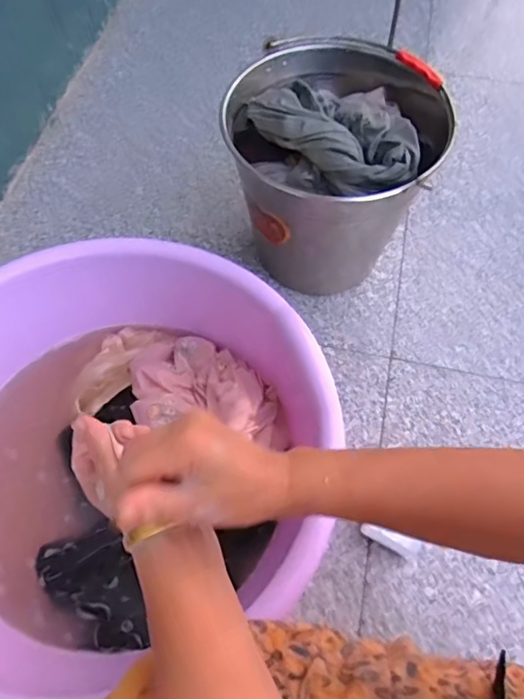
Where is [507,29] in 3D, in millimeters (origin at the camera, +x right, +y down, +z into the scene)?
(601, -783, 1289)

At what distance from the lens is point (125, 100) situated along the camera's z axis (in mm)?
1163

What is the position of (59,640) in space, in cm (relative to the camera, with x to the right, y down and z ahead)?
(-24.2, 34.7, 63.0)

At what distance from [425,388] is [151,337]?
0.451 meters

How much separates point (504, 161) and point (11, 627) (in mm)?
1161

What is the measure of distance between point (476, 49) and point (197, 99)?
0.677 metres

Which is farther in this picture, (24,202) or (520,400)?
(24,202)

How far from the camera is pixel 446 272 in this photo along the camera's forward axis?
3.188ft

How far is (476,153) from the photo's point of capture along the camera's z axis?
108.7cm

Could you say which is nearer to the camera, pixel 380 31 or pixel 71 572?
pixel 71 572

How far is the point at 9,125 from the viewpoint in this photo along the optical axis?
102.5 centimetres

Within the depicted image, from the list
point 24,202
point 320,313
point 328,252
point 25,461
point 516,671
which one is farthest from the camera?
point 24,202

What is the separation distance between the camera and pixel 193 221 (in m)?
1.018

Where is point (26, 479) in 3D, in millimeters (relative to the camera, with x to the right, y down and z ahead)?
(-325, 179, 728)

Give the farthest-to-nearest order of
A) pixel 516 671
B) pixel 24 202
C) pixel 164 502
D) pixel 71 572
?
1. pixel 24 202
2. pixel 71 572
3. pixel 516 671
4. pixel 164 502

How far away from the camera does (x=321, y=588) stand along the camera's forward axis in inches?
28.37

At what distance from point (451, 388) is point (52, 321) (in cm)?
64.3

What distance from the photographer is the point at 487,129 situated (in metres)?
1.128

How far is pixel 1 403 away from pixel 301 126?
0.579 metres

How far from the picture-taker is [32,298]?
2.558ft

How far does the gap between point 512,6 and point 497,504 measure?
148.5 cm

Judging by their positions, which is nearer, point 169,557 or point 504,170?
point 169,557

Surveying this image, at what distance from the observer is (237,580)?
0.660 meters
